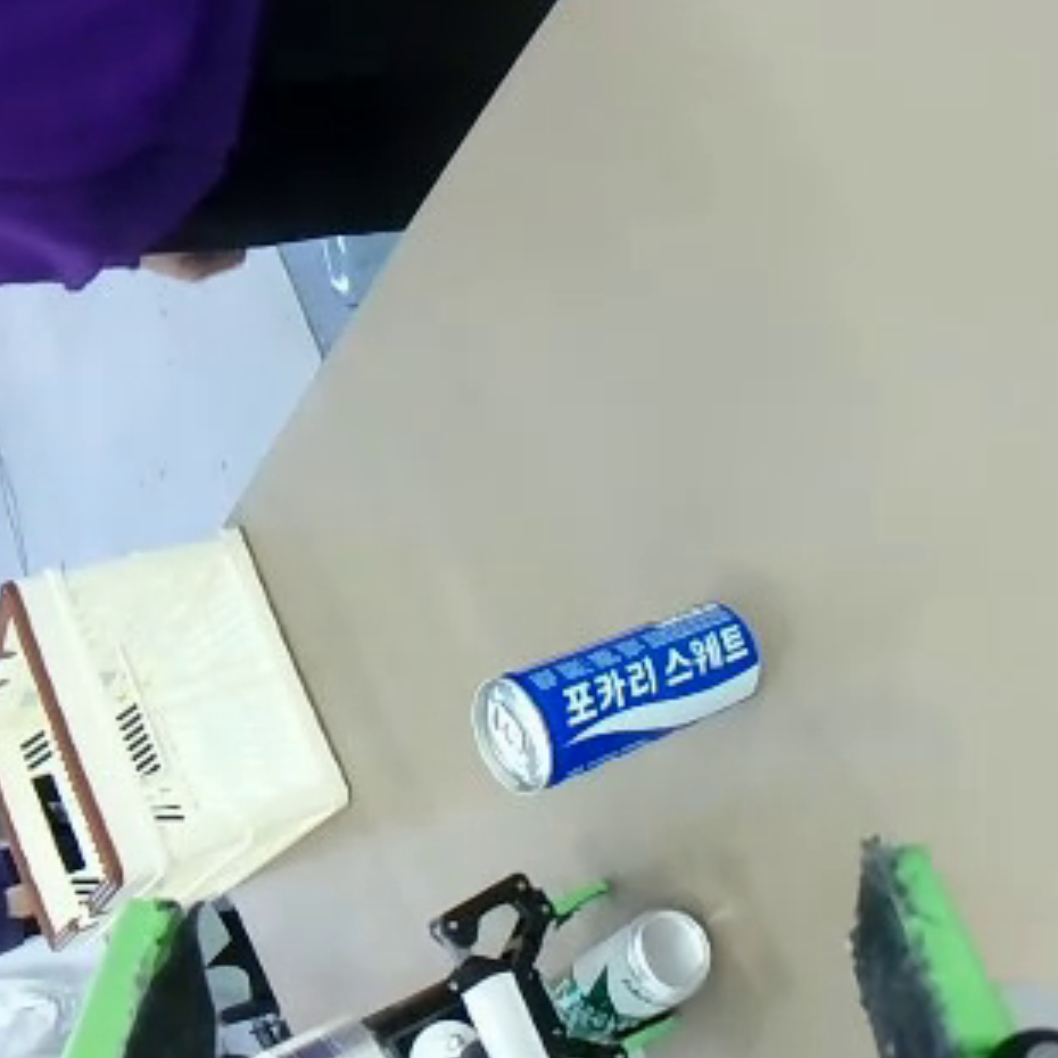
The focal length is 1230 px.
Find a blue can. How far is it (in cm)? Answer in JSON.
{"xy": [561, 715], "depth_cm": 50.3}
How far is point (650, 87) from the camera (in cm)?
54.7
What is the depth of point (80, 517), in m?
3.773
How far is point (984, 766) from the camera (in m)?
0.489
